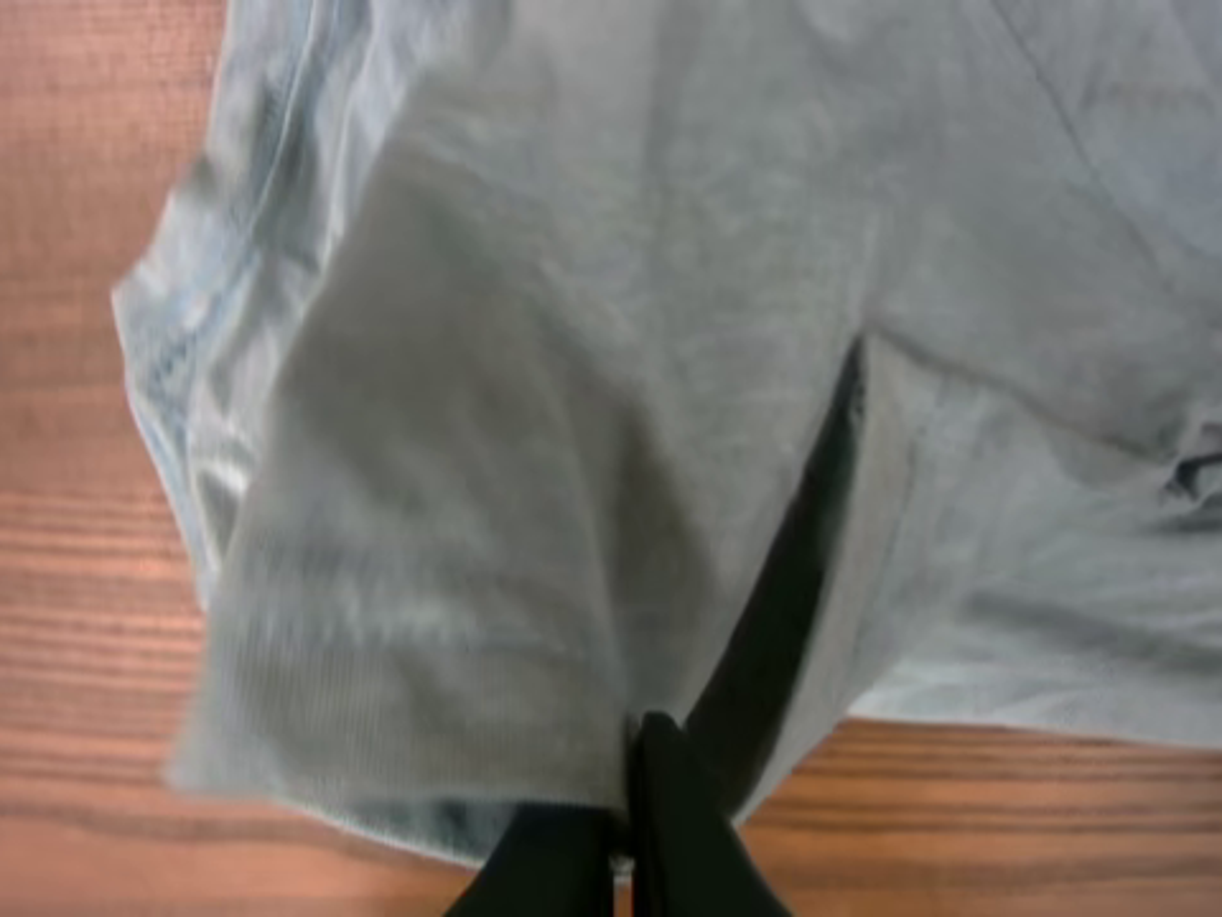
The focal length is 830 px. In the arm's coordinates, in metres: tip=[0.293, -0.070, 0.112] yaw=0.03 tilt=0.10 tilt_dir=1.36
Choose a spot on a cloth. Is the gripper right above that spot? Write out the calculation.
Cloth: at (553, 225)
Where the gripper would land: (616, 425)
Offset right in the image ≈ -0.015 m
Offset up in the image ≈ 0.048 m
Image right, in the arm's axes = (cos(yaw), sin(yaw)) = (cos(0.03), sin(0.03)) = (1.000, 0.030)
Image up, in the arm's axes = (-sin(yaw), cos(yaw)) = (-0.030, 1.000)
Move = offset right × image right + offset up × image up = -0.015 × (1.000, 0.030) + 0.048 × (-0.030, 1.000) = (-0.016, 0.048) m
New position = tip + move = (0.293, -0.070) + (-0.016, 0.048) = (0.277, -0.022) m
Distance to move = √((-0.016)² + 0.048²) = 0.051 m
Lined up (within 0.02 m)? 0.051 ≥ 0.02, so no
